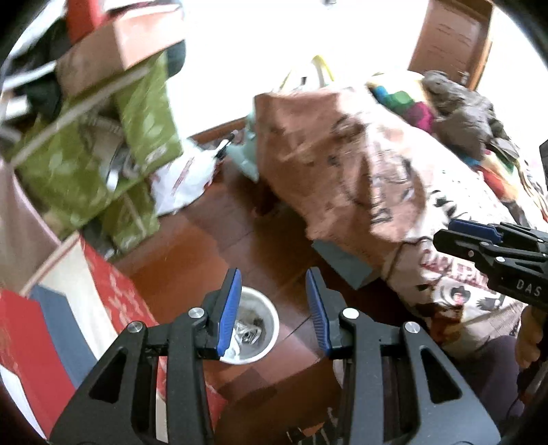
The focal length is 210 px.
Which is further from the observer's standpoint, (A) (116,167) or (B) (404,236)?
(A) (116,167)

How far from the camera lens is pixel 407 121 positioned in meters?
0.650

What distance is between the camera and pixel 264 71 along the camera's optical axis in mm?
968

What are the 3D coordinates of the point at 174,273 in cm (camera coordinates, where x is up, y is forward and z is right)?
(-18.1, 65.0, -34.6)

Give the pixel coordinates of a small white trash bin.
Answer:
[265,323]

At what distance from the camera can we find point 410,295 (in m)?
0.358

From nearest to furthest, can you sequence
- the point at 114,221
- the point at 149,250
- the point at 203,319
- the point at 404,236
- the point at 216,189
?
the point at 203,319
the point at 404,236
the point at 114,221
the point at 149,250
the point at 216,189

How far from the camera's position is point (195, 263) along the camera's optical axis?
68.5 centimetres

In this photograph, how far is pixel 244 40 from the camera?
0.747 meters

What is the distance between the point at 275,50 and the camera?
89.1cm

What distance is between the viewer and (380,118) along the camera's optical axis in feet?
1.376

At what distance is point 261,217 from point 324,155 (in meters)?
0.459

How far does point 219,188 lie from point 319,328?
87.7 centimetres

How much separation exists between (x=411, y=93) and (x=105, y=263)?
1246 mm

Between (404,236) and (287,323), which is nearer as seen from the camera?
(404,236)

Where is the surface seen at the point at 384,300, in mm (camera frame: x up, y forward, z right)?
(-301, 673, 411)

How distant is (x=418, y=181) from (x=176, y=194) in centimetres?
78.2

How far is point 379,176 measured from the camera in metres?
0.352
